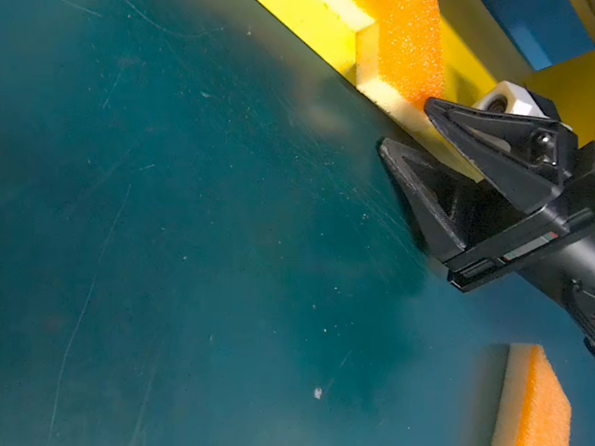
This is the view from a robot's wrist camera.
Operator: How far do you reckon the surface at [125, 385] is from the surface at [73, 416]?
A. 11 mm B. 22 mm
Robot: B.
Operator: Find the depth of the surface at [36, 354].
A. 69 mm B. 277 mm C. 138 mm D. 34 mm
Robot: C.
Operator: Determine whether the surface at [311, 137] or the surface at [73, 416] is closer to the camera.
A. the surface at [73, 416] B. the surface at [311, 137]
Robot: A.
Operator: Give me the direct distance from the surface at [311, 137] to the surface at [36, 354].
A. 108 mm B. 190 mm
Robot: B.
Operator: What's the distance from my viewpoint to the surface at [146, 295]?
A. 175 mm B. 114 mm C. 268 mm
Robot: A.
